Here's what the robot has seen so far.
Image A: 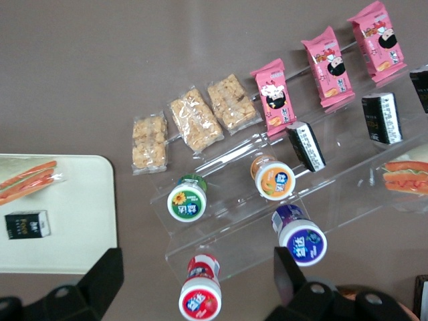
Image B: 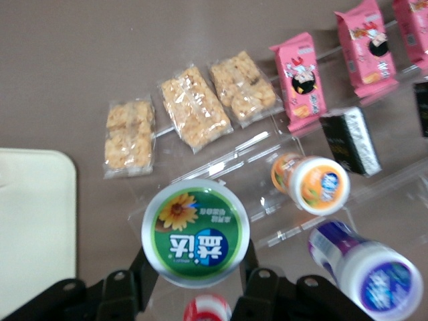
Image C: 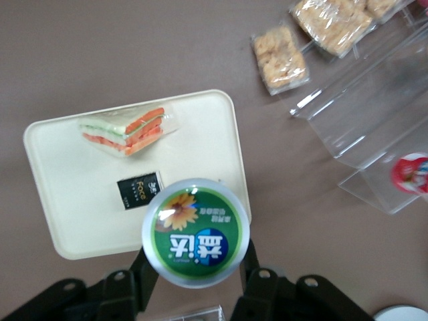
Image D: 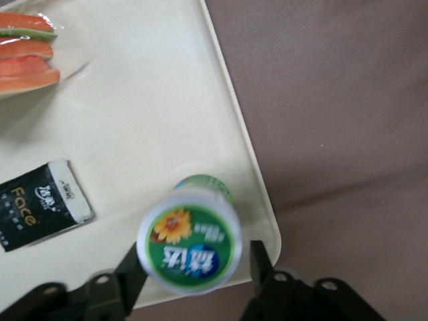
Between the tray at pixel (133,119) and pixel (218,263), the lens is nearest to pixel (218,263).
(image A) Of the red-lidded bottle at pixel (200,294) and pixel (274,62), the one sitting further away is pixel (274,62).
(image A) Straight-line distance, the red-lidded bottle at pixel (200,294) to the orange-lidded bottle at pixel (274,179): 0.178 m.
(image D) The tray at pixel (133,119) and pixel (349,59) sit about 0.172 m from each other.
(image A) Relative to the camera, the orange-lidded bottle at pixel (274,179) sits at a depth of 0.360 m.
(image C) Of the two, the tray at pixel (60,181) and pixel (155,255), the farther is the tray at pixel (60,181).
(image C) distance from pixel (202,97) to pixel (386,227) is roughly 0.420 m
